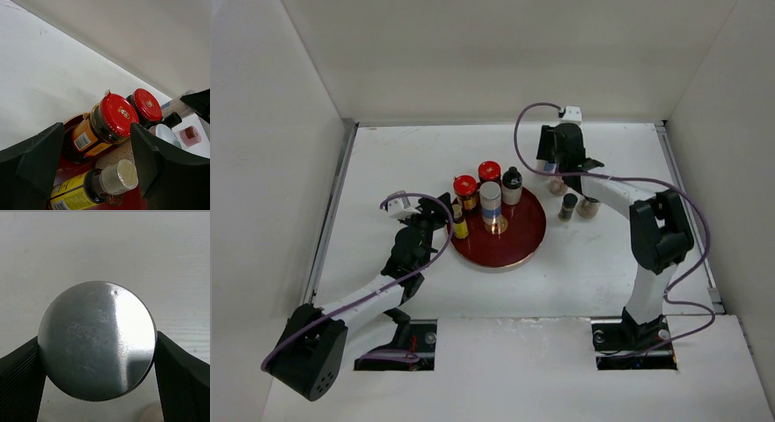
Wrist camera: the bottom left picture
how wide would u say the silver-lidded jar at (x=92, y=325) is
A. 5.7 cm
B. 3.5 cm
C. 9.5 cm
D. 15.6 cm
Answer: A
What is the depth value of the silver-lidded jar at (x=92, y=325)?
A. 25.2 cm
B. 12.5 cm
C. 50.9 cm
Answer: B
